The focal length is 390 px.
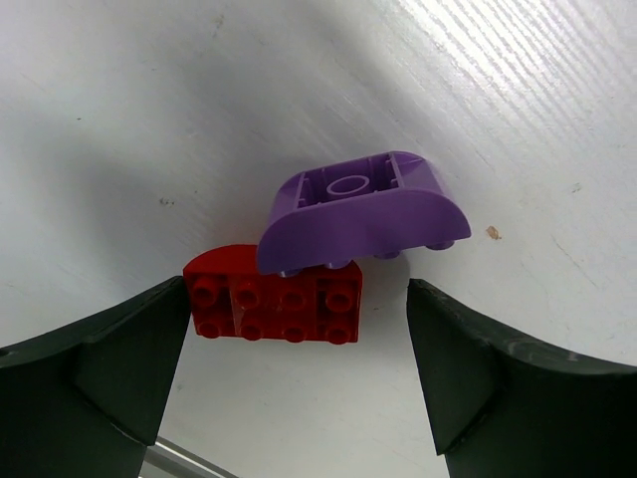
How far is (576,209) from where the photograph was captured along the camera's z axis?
136 millimetres

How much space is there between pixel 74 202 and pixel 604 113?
0.186 m

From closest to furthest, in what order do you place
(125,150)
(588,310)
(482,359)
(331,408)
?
1. (482,359)
2. (125,150)
3. (588,310)
4. (331,408)

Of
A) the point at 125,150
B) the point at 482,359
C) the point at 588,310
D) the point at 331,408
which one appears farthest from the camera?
the point at 331,408

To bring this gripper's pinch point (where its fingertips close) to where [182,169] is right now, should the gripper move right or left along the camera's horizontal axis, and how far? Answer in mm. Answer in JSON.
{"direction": "left", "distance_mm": 40}

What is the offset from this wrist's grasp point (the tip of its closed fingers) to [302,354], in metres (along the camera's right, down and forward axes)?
(0.001, 0.035, 0.031)

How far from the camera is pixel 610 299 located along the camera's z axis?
0.504ft

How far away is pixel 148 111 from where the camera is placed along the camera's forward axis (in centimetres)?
12.9

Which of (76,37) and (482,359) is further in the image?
(76,37)

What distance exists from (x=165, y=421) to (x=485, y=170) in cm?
20.5

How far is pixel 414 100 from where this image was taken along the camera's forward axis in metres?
0.121

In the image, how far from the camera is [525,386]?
0.218ft

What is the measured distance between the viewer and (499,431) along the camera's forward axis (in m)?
0.076

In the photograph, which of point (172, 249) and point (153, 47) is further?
point (172, 249)

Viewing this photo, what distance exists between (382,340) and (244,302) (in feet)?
0.226

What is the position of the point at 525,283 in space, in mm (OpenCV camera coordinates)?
(84, 16, 153)

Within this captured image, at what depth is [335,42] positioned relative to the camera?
0.115 metres

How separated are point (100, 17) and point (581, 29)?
0.140 meters

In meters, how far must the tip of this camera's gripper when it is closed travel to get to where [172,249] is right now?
0.052

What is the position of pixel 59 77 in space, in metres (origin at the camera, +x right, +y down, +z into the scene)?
(-0.082, -0.054, 0.125)

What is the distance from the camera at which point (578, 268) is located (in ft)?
0.484

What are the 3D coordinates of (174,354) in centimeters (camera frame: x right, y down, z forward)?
(-4.7, 3.8, 13.3)

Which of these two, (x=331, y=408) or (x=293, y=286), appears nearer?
(x=293, y=286)

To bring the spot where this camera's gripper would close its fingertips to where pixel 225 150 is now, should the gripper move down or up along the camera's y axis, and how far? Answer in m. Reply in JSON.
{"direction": "up", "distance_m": 0.048}

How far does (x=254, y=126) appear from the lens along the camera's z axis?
129mm
